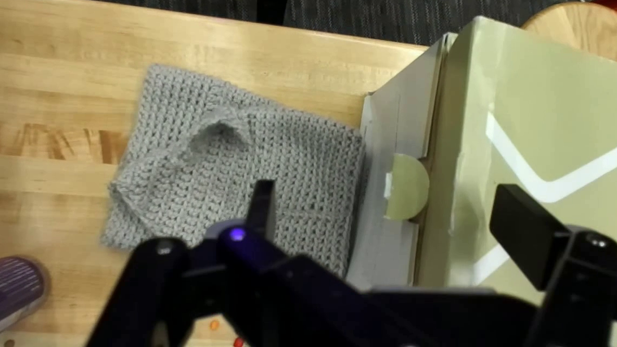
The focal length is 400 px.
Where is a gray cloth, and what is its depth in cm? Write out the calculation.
Pixel: (236, 179)
Edges: (123, 154), (359, 190)
Apparent size = √((359 - 123)² + (190 - 154)²) = 239 px
Actual size ≈ 18.5 cm
Depth = focal length · actual size / apparent size = 400 · 18.5 / 239 = 31.0 cm
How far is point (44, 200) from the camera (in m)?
0.313
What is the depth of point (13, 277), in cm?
27.4
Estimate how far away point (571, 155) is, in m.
0.190
